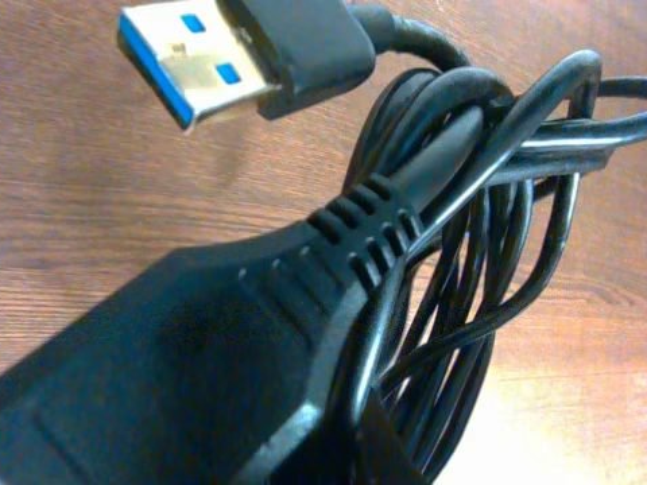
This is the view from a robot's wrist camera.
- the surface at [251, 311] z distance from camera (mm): 63
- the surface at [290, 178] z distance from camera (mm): 265
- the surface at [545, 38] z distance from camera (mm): 415
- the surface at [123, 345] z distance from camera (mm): 57
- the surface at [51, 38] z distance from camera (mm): 201
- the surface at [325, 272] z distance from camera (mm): 69
